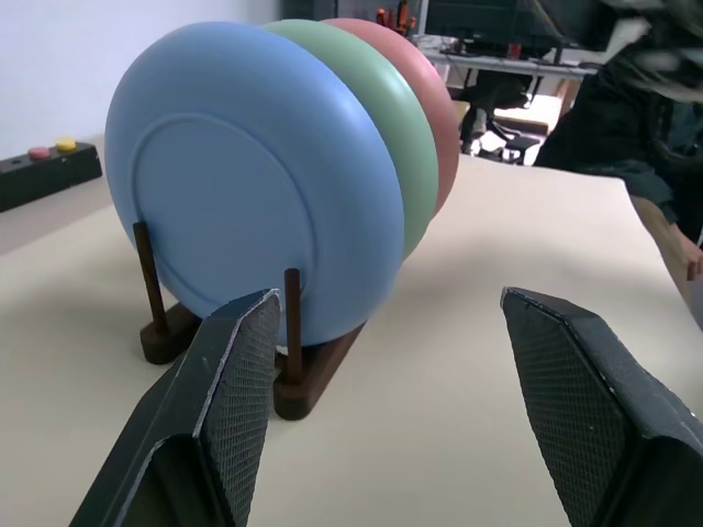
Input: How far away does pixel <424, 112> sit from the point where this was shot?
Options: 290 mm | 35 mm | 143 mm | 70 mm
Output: 290 mm
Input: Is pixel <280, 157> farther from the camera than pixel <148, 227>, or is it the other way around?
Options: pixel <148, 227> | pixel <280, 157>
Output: pixel <148, 227>
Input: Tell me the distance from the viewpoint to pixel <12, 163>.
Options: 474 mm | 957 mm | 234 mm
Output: 474 mm
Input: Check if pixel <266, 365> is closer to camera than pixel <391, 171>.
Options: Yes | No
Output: Yes
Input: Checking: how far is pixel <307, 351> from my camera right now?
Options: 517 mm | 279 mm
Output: 279 mm
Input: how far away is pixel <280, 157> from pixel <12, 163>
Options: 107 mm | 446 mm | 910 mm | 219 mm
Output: 446 mm
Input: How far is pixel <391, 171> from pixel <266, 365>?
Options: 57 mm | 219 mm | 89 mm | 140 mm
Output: 140 mm
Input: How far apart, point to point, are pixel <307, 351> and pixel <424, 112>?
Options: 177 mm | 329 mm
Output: 177 mm
